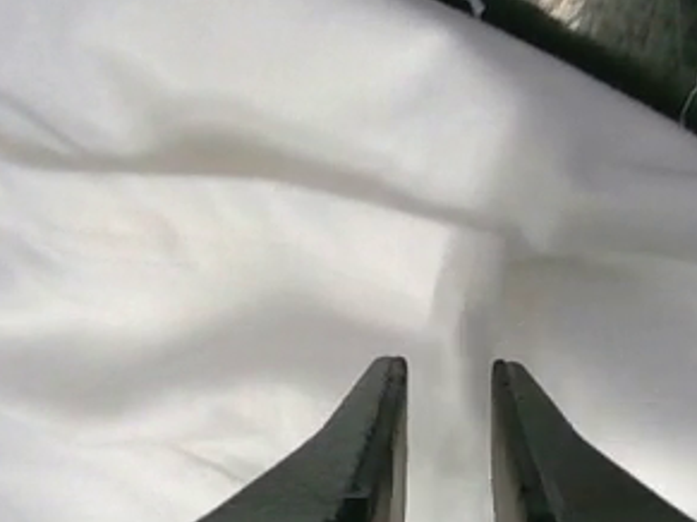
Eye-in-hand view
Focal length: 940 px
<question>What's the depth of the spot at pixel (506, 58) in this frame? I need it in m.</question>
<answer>roughly 0.154m</answer>
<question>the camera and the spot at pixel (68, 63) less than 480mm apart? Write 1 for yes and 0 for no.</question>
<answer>1</answer>
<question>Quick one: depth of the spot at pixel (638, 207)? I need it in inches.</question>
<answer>roughly 5.9in</answer>
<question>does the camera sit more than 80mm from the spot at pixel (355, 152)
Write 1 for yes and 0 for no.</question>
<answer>1</answer>
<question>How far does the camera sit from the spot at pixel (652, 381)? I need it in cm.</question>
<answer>roughly 15.7cm</answer>
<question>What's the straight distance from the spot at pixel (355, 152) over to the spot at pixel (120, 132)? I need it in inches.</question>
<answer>roughly 2.2in</answer>
